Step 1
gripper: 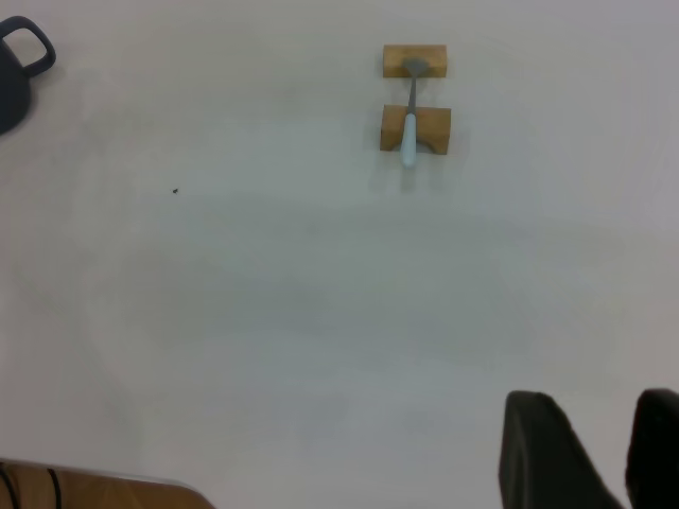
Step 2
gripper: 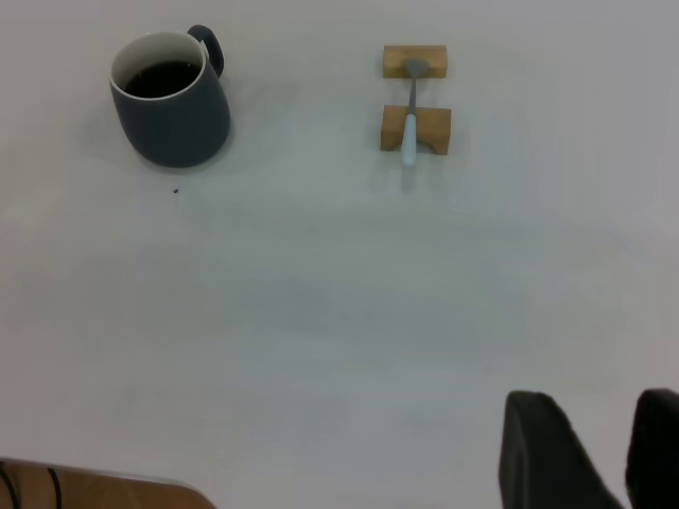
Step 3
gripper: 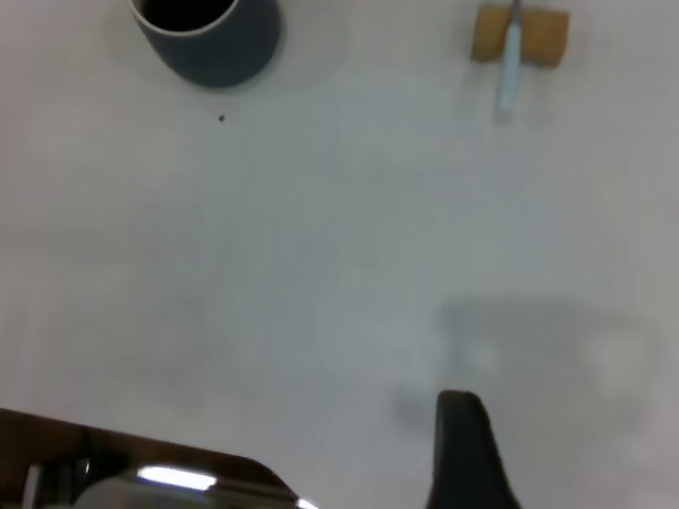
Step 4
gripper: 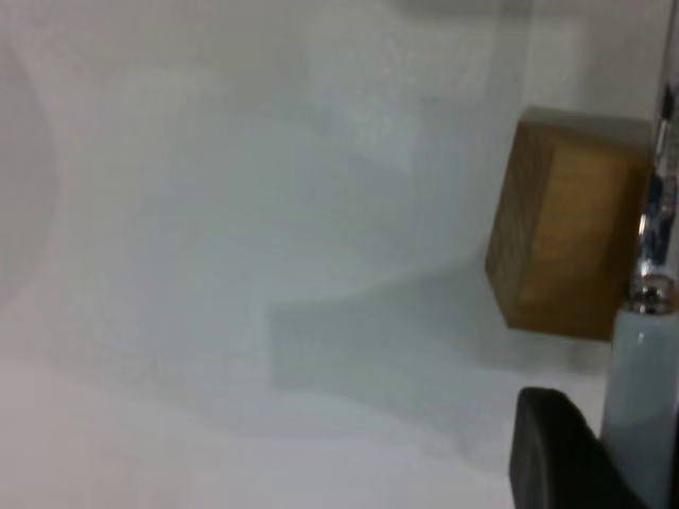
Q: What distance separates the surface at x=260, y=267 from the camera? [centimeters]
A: 14.6 centimeters
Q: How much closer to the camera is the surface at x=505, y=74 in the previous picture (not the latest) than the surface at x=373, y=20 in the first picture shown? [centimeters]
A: 22.3 centimeters
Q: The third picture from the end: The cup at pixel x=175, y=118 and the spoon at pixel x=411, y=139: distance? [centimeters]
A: 20.2 centimeters
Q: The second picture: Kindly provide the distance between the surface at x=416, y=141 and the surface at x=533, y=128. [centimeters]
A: 11.1 centimeters
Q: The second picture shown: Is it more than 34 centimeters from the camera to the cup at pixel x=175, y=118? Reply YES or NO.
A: YES
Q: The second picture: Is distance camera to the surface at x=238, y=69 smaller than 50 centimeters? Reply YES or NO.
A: NO
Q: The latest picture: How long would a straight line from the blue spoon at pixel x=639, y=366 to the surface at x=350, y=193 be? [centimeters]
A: 6.6 centimeters
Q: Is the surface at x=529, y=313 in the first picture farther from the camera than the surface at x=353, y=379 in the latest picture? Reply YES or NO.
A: YES
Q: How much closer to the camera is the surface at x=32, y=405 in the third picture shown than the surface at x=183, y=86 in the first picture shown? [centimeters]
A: 15.5 centimeters
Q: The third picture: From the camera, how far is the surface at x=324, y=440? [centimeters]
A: 45.7 centimeters
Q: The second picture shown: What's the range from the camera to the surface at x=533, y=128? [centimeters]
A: 60.7 centimeters
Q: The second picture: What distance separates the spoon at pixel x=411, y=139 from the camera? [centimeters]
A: 56.9 centimeters
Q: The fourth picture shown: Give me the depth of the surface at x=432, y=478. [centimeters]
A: 16.2 centimeters
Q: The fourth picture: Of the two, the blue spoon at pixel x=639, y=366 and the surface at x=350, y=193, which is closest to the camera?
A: the blue spoon at pixel x=639, y=366
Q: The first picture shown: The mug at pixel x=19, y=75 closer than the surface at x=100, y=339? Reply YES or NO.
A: NO
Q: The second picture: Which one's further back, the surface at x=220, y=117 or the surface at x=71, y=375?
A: the surface at x=220, y=117
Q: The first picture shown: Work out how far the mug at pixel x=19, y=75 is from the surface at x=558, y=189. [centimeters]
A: 51.4 centimeters
